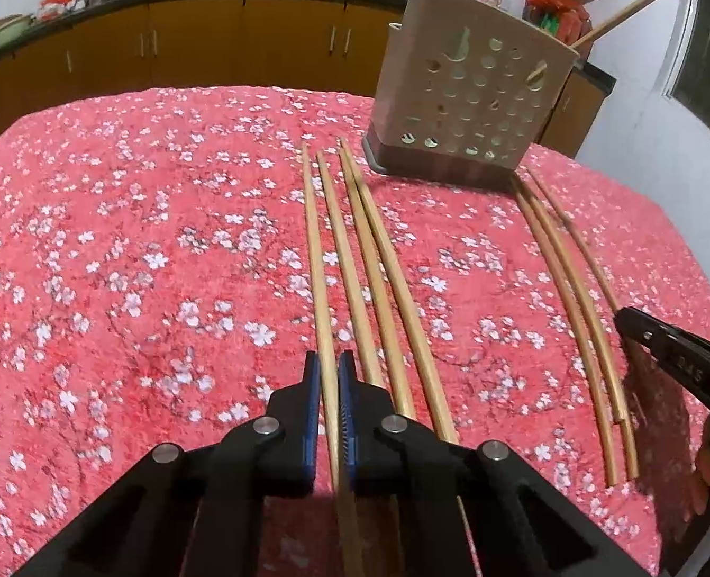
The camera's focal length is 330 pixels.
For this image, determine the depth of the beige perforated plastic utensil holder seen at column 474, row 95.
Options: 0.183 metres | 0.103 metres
0.183 metres
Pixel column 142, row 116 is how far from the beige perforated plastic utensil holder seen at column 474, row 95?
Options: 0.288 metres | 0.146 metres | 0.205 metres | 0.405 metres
0.288 metres
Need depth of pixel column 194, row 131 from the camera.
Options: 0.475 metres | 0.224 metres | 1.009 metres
0.224 metres
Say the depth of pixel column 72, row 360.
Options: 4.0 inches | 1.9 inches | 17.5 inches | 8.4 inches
4.0 inches
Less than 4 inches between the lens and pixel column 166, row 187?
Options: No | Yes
No
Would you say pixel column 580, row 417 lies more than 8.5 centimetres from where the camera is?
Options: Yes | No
Yes
